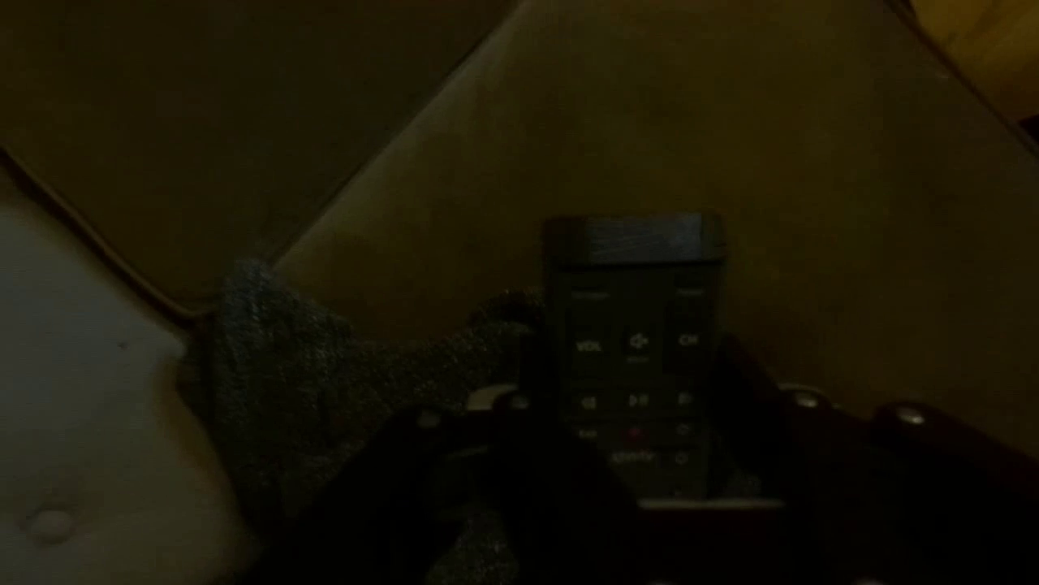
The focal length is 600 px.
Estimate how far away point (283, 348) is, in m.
0.408
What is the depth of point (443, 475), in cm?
11.2
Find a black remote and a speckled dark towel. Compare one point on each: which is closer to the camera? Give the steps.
Black remote: at (633, 266), depth ≈ 14.9 cm
Speckled dark towel: at (294, 387), depth ≈ 39.6 cm
Comparison: 14.9 < 39.6
Answer: black remote
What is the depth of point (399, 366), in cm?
34.7
